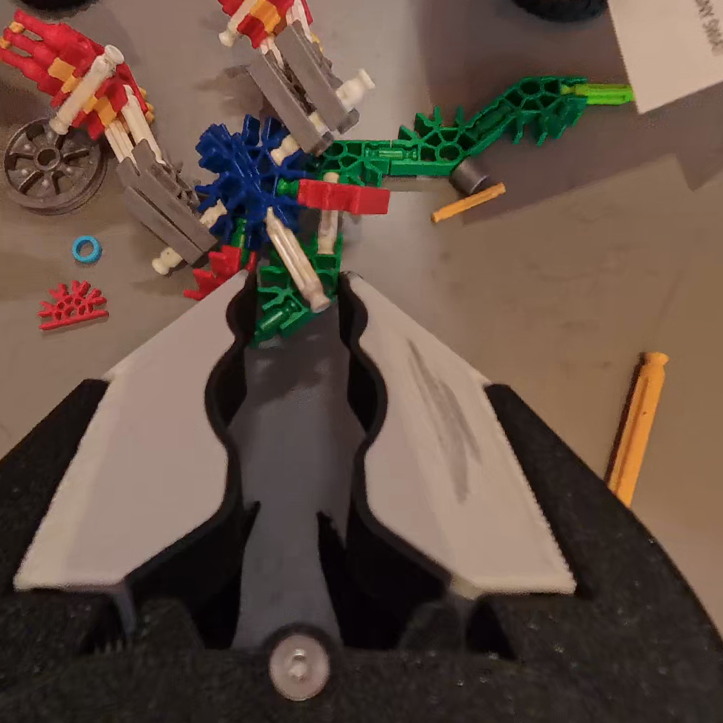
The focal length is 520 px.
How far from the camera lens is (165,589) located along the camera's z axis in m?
0.064

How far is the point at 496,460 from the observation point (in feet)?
0.273

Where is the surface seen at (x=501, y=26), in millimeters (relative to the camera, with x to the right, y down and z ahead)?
(49, -122, 188)

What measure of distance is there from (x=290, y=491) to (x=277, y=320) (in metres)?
0.053

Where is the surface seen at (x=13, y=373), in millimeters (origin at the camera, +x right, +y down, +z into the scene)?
(-117, 3, 161)

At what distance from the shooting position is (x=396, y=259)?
173mm

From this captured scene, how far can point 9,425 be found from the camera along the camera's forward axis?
0.158m

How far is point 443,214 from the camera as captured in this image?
0.172 metres

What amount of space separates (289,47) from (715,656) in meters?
0.148

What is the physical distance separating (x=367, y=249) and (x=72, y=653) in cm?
14.1

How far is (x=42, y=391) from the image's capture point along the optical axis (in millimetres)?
161

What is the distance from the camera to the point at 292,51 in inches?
5.26

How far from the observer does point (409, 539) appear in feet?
0.232

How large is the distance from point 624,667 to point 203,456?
5.8cm

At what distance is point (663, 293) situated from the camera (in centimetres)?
17.5

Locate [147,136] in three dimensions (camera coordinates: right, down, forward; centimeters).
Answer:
(-6.8, -7.2, 15.3)
